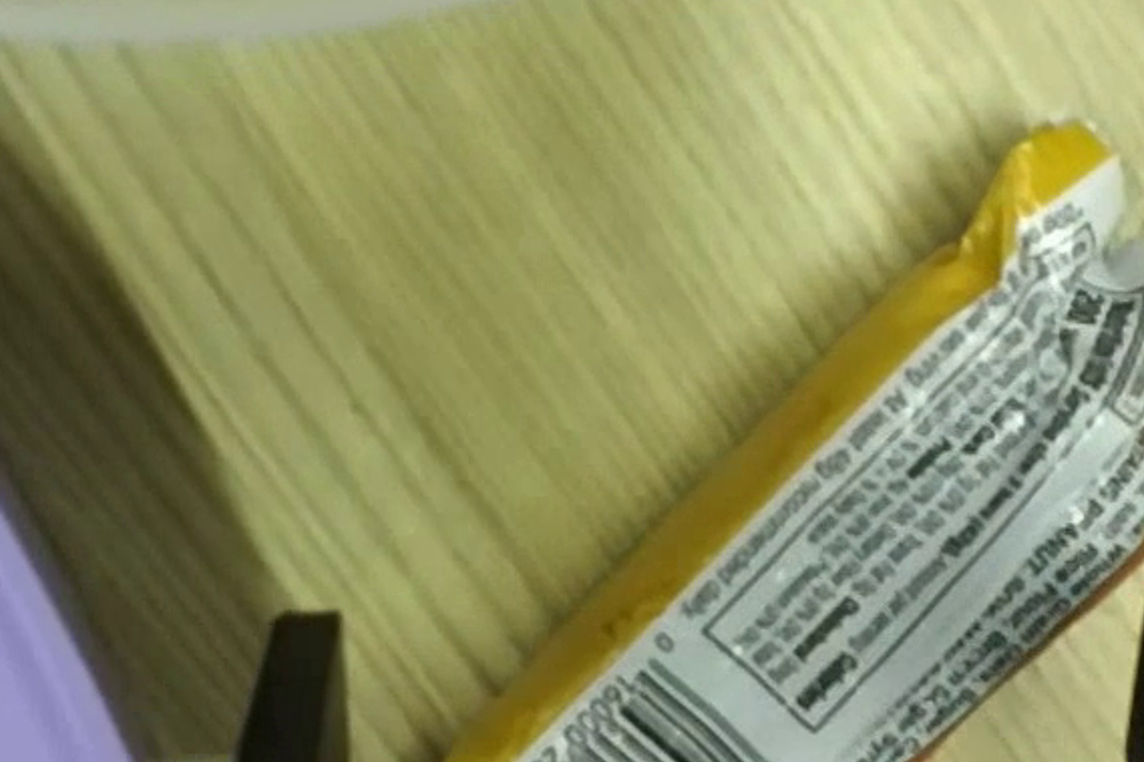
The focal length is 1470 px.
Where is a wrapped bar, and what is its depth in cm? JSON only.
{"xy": [815, 606], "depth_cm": 17.4}
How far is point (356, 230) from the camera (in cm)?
19.0
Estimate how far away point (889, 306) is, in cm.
18.3
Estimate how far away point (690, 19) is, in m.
0.184
